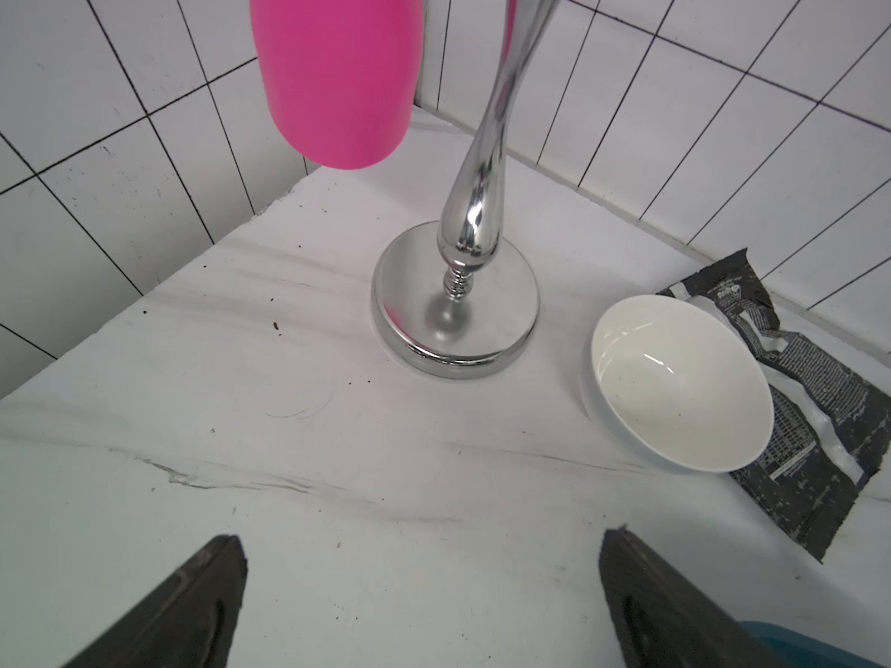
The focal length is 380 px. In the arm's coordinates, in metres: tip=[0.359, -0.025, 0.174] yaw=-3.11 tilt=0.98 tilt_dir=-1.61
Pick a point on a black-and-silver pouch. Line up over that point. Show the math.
Black-and-silver pouch: pixel (813, 406)
Spot straight below the gripper: (383, 555)
Error right in the image ≈ 0.330 m
Error up in the image ≈ 0.094 m
Image right, in the arm's axes = (cos(yaw), sin(yaw)) = (cos(-3.11), sin(-3.11)) = (-1.000, -0.032)
Image up, in the arm's axes = (-sin(yaw), cos(yaw)) = (0.032, -1.000)
Move = error right × image right + error up × image up = 0.330 × (-1.000, -0.032) + 0.094 × (0.032, -1.000) = (-0.327, -0.105) m
New position = tip + move = (0.359, -0.025) + (-0.327, -0.105) = (0.032, -0.130) m
Length of the move = √((-0.327)² + (-0.105)²) = 0.343 m
Lined up before moving (within 0.02 m)? 0.343 ≥ 0.02, so no
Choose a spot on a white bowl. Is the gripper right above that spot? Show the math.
White bowl: pixel (681, 382)
Spot straight below the gripper: (383, 555)
Error right in the image ≈ 0.221 m
Error up in the image ≈ 0.106 m
Image right, in the arm's axes = (cos(yaw), sin(yaw)) = (cos(-3.11), sin(-3.11)) = (-1.000, -0.032)
Image up, in the arm's axes = (-sin(yaw), cos(yaw)) = (0.032, -1.000)
Move = error right × image right + error up × image up = 0.221 × (-1.000, -0.032) + 0.106 × (0.032, -1.000) = (-0.218, -0.113) m
New position = tip + move = (0.359, -0.025) + (-0.218, -0.113) = (0.141, -0.138) m
Length of the move = √((-0.218)² + (-0.113)²) = 0.246 m
Lined up (within 0.02 m)? 0.246 ≥ 0.02, so no
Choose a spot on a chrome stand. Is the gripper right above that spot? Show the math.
Chrome stand: pixel (455, 300)
Spot straight below the gripper: (383, 555)
Error right in the image ≈ 0.053 m
Error up in the image ≈ 0.172 m
Image right, in the arm's axes = (cos(yaw), sin(yaw)) = (cos(-3.11), sin(-3.11)) = (-1.000, -0.032)
Image up, in the arm's axes = (-sin(yaw), cos(yaw)) = (0.032, -1.000)
Move = error right × image right + error up × image up = 0.053 × (-1.000, -0.032) + 0.172 × (0.032, -1.000) = (-0.047, -0.174) m
New position = tip + move = (0.359, -0.025) + (-0.047, -0.174) = (0.312, -0.199) m
Length of the move = √((-0.047)² + (-0.174)²) = 0.180 m
Lined up (within 0.02 m)? 0.180 ≥ 0.02, so no
